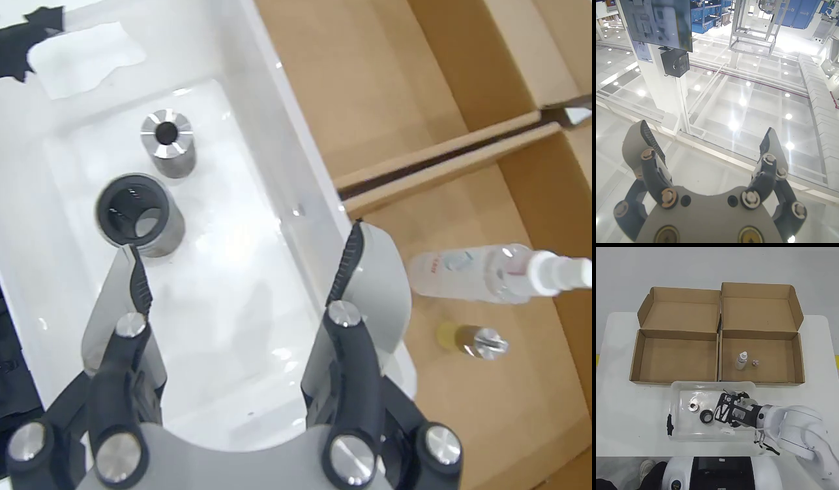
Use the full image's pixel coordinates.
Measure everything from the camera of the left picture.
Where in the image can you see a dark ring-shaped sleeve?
[140,224]

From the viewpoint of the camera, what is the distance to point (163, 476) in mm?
52

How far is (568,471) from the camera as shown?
0.31 metres

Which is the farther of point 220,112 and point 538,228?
point 538,228

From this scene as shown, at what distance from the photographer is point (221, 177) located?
272 millimetres

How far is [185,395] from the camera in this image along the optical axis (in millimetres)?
248

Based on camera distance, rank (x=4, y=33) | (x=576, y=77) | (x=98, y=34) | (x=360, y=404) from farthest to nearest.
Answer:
(x=576, y=77)
(x=98, y=34)
(x=4, y=33)
(x=360, y=404)

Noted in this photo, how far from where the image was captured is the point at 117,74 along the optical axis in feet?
0.72

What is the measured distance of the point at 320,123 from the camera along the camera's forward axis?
0.961 feet

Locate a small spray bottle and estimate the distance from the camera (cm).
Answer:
(485, 272), 21.5 cm

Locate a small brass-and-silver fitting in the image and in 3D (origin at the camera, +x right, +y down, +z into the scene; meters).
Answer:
[472, 342], at (0.138, 0.076, 0.261)

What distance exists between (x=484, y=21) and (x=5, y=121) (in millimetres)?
402

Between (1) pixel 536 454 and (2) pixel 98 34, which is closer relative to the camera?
(2) pixel 98 34

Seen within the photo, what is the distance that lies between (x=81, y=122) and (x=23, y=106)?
4.8 centimetres

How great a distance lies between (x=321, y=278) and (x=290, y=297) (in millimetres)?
38

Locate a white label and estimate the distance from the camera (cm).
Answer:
(58, 56), 24.9 cm

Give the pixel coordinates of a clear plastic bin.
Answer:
[273, 73]

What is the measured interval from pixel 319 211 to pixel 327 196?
17 millimetres

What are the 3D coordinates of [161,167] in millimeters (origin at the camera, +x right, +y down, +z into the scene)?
(-108, -63, 236)

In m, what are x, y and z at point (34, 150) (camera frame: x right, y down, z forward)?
(-0.226, -0.082, 0.234)

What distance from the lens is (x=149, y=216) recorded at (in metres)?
0.25

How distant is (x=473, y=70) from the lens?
0.30 metres

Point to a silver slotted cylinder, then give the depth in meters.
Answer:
(169,142), 0.216 meters
